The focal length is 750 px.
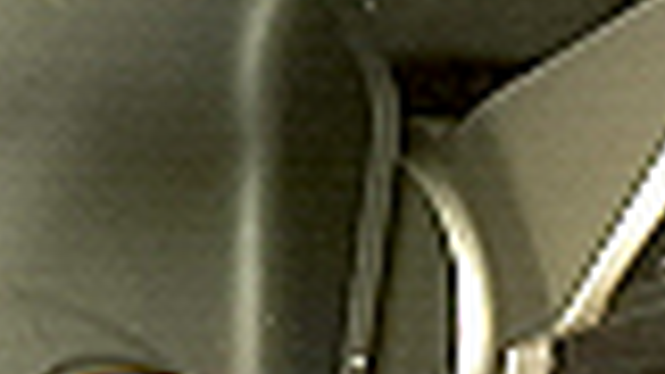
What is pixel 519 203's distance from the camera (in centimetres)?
22.2

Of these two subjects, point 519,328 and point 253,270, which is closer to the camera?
point 519,328

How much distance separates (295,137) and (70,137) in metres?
0.08

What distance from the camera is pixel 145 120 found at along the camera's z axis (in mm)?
254

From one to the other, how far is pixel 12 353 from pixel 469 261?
0.510 feet

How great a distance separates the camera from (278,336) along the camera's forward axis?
0.28 metres

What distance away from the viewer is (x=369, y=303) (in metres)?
0.27

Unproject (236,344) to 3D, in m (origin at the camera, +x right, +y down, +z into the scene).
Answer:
(-0.037, 0.061, 0.284)

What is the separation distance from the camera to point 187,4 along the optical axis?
0.25 metres

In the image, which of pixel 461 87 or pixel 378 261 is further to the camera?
pixel 461 87

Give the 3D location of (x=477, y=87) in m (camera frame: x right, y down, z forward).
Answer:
(0.066, -0.045, 0.345)

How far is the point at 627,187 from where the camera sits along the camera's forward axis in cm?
19.5

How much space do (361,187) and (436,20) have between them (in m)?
0.11

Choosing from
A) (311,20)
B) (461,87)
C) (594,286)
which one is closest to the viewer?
(594,286)

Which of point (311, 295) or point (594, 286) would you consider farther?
point (311, 295)

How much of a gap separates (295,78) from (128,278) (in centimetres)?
9.2

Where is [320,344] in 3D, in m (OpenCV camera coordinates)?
(-0.005, 0.060, 0.279)

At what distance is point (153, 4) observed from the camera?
9.75 inches

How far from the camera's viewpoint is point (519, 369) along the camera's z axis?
232 mm

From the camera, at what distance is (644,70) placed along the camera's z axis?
0.19m

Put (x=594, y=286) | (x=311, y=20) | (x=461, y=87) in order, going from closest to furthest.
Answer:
(x=594, y=286)
(x=311, y=20)
(x=461, y=87)

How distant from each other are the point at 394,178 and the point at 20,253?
0.13 metres

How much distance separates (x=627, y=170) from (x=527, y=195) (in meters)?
0.03
